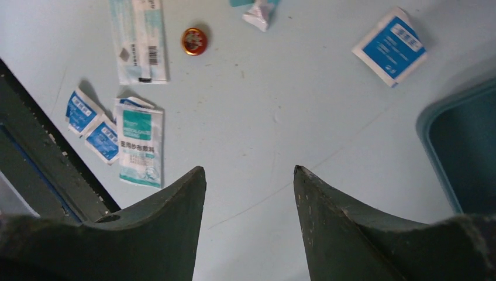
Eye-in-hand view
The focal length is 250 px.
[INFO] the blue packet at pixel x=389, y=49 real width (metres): 0.048
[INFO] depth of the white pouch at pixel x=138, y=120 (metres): 0.288
